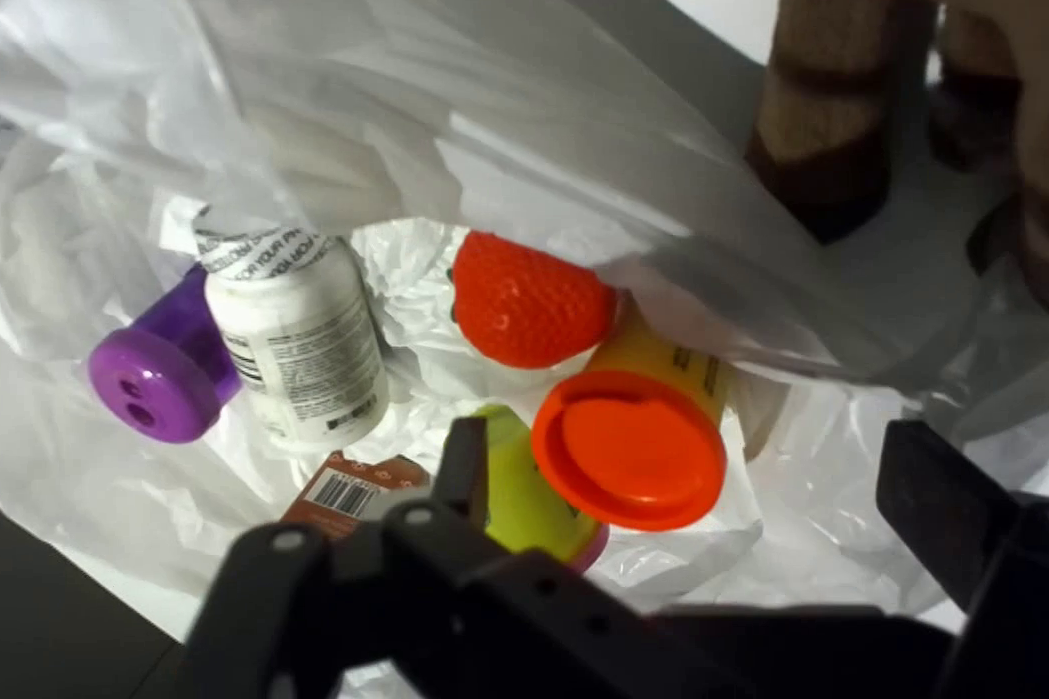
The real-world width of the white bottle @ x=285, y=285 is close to two inches.
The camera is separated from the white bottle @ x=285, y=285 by eight inches.
